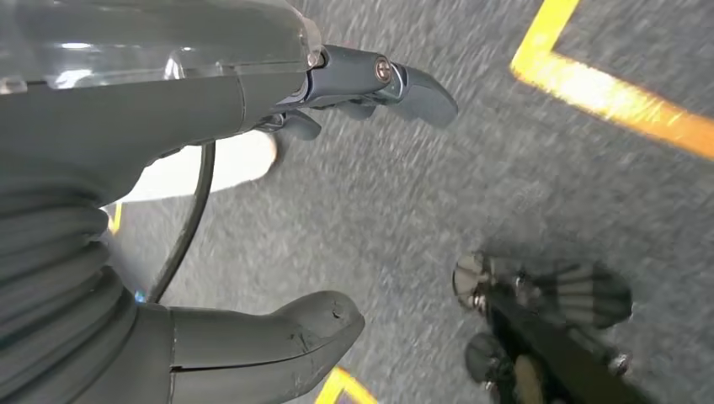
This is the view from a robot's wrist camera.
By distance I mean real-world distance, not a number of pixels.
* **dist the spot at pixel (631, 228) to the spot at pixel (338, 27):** 30.4 centimeters.
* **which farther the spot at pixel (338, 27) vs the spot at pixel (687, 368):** The spot at pixel (338, 27).
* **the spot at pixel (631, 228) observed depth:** 25.6 centimeters.
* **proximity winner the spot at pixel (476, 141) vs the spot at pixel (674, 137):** The spot at pixel (674, 137).
